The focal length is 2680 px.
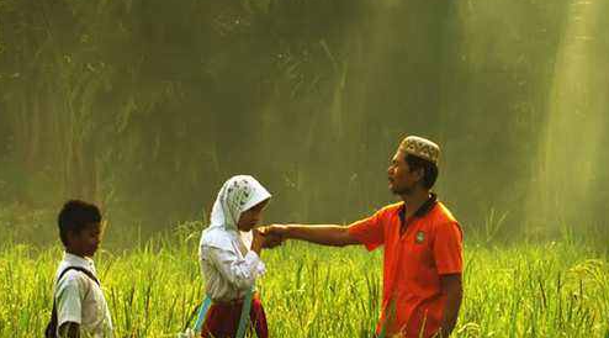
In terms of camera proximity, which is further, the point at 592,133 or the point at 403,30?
the point at 592,133

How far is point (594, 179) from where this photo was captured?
45.7 m

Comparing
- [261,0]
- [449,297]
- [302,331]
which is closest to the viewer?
[449,297]

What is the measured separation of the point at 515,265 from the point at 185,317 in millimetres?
6184

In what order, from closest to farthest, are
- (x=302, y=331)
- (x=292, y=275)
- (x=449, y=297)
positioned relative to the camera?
(x=449, y=297) → (x=302, y=331) → (x=292, y=275)

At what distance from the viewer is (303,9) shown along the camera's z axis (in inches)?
1380

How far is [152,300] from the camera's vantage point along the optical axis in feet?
54.1

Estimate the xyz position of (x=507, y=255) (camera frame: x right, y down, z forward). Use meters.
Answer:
(1.83, 0.79, 24.30)

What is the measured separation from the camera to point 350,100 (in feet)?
123

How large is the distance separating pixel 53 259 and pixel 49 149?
26135mm

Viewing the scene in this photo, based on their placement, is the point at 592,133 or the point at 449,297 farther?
the point at 592,133

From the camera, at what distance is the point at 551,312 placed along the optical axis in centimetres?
1438

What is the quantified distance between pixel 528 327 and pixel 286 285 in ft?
17.0

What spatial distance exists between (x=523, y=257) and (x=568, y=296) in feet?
22.2

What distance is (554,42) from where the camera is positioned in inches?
1603

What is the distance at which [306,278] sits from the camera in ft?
59.8

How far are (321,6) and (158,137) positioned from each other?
2.77 m

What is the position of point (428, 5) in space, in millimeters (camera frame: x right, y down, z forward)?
(1658, -2186, 35939)

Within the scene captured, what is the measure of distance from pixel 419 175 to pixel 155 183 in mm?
25181

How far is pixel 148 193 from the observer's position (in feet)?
123

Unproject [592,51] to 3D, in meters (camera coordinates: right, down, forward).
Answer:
(4.34, -1.78, 40.55)

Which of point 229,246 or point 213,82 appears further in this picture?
point 213,82

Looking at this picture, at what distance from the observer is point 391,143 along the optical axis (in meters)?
38.2
